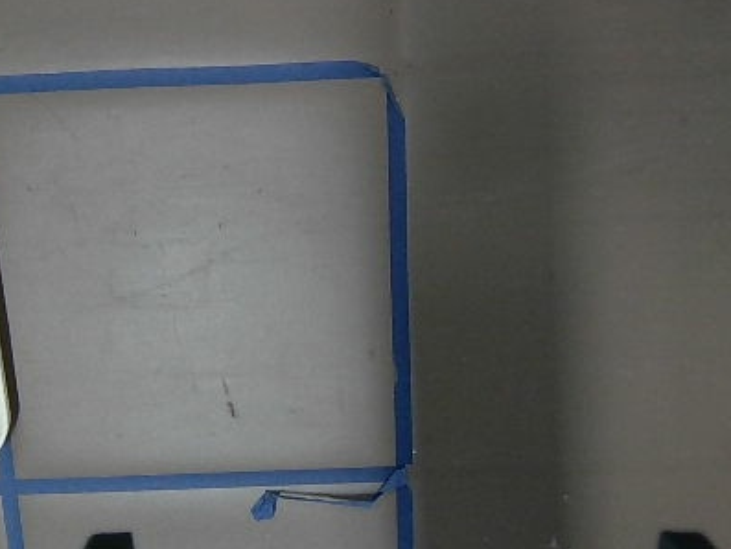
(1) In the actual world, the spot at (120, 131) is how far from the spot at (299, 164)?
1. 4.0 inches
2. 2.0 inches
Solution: 1.
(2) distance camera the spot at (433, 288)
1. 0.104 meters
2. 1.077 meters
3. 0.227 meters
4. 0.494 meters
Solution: 4.
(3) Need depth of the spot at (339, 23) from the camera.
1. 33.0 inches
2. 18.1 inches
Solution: 2.
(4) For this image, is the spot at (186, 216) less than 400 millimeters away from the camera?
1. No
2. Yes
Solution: 1.
